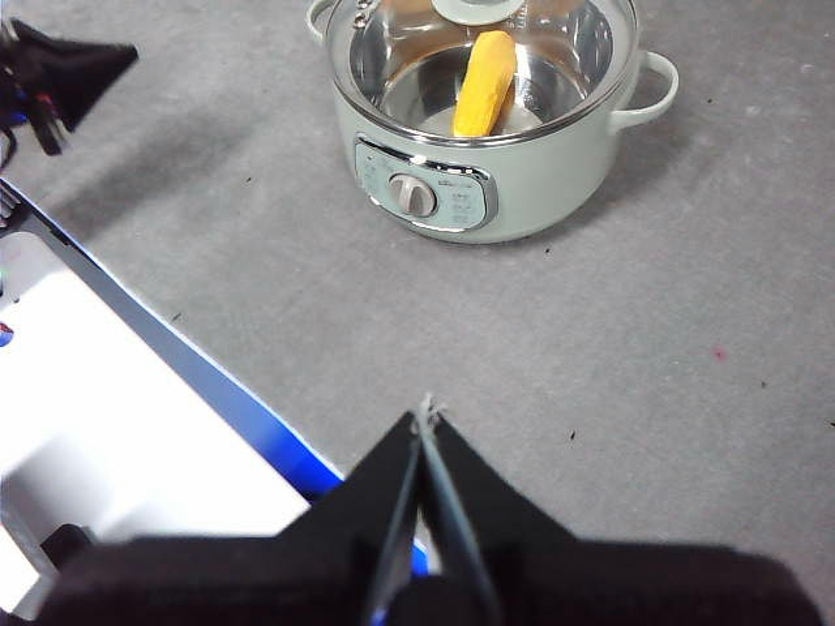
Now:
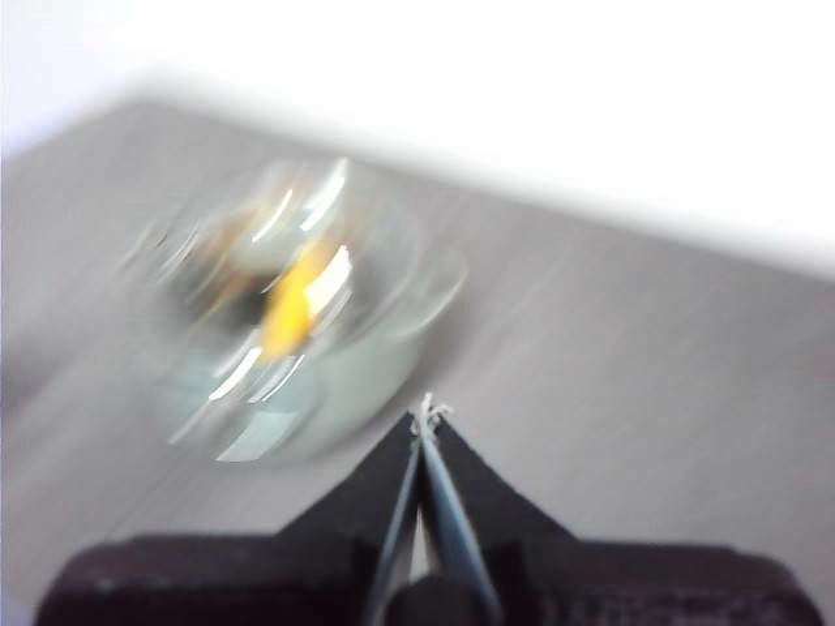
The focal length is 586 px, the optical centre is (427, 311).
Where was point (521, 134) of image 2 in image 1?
out of view
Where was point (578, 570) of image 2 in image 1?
on the gripper
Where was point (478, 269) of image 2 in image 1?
[702, 64]
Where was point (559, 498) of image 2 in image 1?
[753, 351]
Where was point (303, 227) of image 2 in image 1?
out of view
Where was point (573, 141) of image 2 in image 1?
out of view
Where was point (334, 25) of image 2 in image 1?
out of view
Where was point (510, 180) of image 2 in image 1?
out of view
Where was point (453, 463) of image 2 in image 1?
on the gripper
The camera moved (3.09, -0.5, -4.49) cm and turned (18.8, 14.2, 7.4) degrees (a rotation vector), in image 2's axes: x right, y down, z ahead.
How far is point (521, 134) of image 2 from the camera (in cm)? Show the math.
In image 1: out of view, so can't triangulate
Depth by eye ~ 83.8 cm
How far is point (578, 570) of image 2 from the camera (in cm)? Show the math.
In image 1: it moves with the camera, so can't triangulate
Depth by eye ~ 5.5 cm
